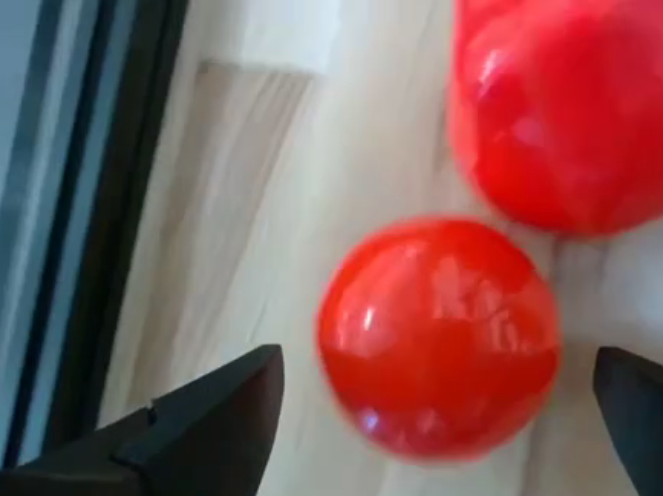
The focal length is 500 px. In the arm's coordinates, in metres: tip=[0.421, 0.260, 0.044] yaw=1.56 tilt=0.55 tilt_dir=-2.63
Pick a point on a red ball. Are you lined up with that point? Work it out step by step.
Red ball: pixel (438, 336)
Where the gripper would land: (441, 367)
Offset right in the picture ≈ 0.002 m
Offset up in the picture ≈ 0.007 m
Picture right, in the arm's axes = (cos(yaw), sin(yaw)) = (cos(1.56), sin(1.56)) = (0.011, 1.000)
Picture up, in the arm's axes = (-sin(yaw), cos(yaw)) = (-1.000, 0.011)
Move = offset right × picture right + offset up × picture up = 0.002 × (0.011, 1.000) + 0.007 × (-1.000, 0.011) = (-0.007, 0.002) m
New position = tip + move = (0.421, 0.260) + (-0.007, 0.002) = (0.414, 0.262) m
Length of the move = √((-0.007)² + 0.002²) = 0.007 m
Lined up (within 0.02 m)? 0.007 < 0.02, so yes
